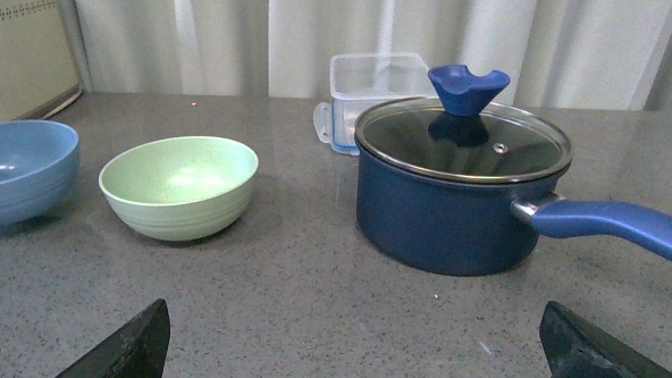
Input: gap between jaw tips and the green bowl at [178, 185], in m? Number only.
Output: 0.369
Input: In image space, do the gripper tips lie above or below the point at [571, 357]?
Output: above
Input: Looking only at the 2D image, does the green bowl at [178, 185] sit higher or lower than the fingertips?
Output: higher
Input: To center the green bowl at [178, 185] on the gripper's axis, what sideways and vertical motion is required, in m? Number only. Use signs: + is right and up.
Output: [-0.136, -0.129]
